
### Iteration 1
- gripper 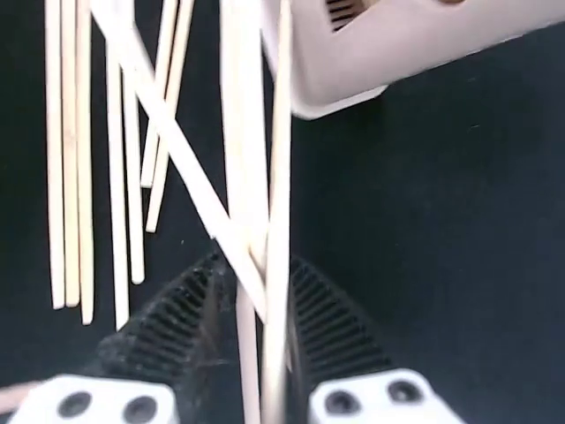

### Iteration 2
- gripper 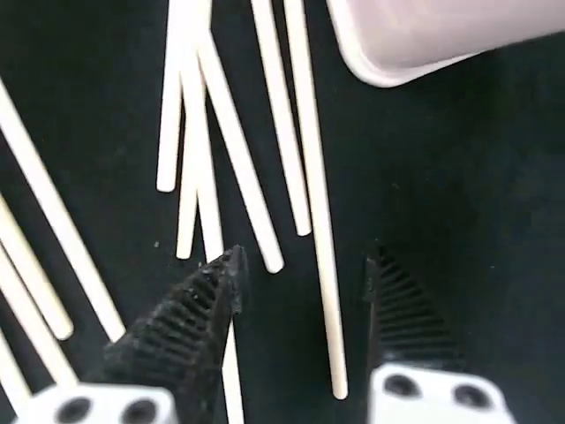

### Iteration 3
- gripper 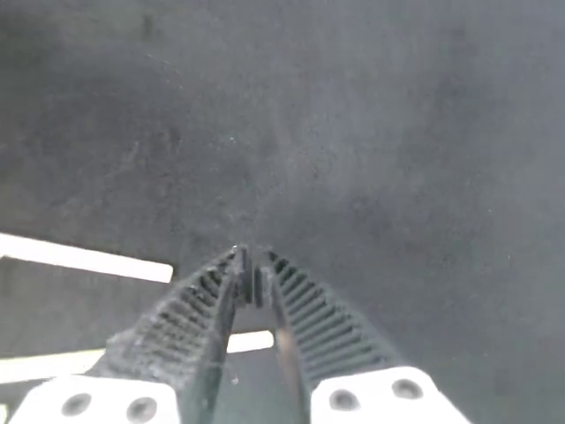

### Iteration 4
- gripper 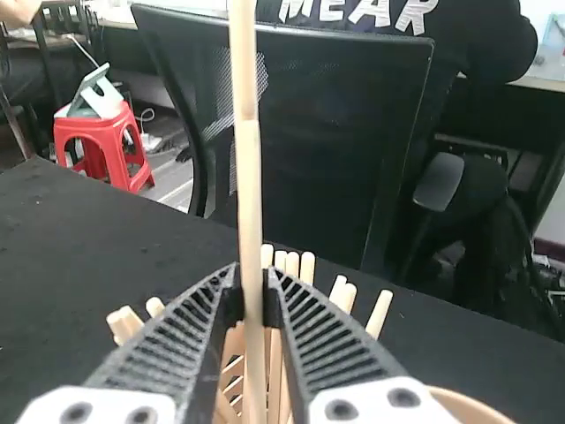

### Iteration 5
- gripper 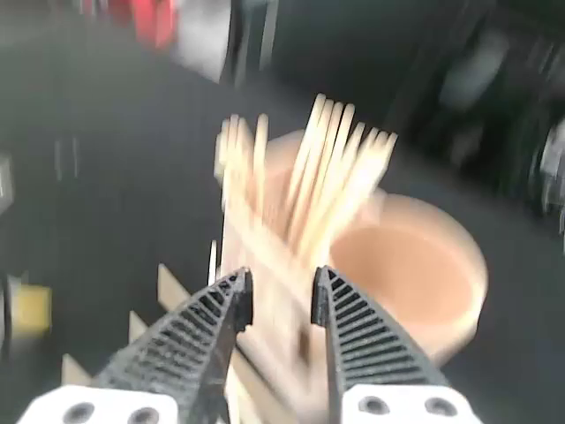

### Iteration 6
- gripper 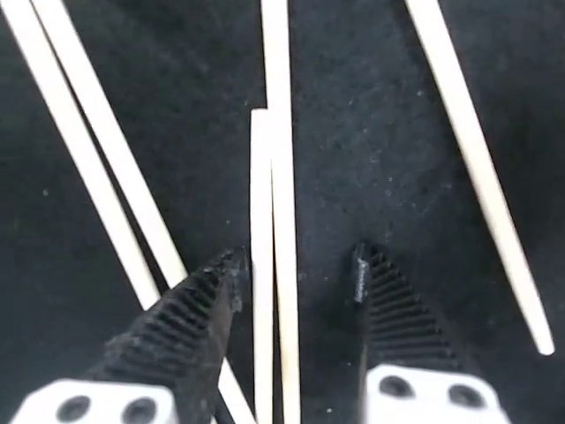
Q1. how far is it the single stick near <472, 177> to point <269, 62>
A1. 66 mm.

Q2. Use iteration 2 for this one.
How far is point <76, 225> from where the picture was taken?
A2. 133 mm.

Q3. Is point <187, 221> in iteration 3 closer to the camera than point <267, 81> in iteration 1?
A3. Yes.

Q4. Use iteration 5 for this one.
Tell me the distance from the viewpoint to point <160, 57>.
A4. 473 mm.

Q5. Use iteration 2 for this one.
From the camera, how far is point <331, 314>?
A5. 160 mm.

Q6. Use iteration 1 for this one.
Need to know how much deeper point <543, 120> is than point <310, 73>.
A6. 66 mm.

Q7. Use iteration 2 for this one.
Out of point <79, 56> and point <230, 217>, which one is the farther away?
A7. Point <230, 217>.

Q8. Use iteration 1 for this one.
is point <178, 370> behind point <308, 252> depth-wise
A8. No.

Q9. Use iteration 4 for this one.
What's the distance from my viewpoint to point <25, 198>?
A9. 500 mm.

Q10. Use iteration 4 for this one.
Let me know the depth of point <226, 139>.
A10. 659 mm.

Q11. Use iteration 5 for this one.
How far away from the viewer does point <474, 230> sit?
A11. 398 mm.

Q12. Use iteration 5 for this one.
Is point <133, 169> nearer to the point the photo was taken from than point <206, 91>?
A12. Yes.

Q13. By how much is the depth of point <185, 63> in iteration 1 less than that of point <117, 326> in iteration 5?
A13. 118 mm.

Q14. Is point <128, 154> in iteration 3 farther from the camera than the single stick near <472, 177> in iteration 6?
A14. Yes.

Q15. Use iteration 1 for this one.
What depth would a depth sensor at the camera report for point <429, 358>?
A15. 258 mm.

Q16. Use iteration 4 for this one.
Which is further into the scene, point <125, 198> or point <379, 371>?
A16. Point <125, 198>.

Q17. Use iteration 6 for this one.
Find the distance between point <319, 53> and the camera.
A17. 105 mm.

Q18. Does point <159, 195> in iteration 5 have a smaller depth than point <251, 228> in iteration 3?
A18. No.

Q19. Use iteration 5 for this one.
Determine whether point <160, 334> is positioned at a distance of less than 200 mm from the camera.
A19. Yes.

